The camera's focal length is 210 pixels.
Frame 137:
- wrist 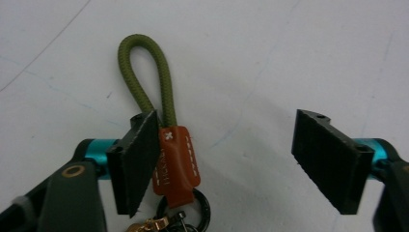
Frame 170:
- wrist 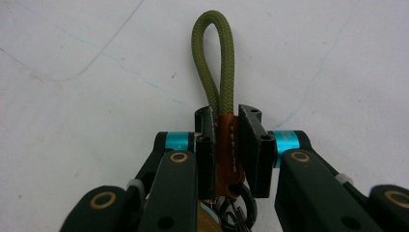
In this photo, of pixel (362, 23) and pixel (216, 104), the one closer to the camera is pixel (216, 104).
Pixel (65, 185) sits 126 millimetres from the camera.
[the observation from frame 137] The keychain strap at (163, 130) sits 110 millimetres from the camera.
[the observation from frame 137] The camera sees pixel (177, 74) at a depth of 134 millimetres.
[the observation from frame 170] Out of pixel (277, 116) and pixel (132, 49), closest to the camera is pixel (277, 116).
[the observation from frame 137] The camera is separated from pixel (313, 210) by 115 millimetres.
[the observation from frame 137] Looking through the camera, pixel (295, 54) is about 143 millimetres away.
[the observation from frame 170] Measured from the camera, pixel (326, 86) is 124 millimetres away.
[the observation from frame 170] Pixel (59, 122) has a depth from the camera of 136 millimetres.
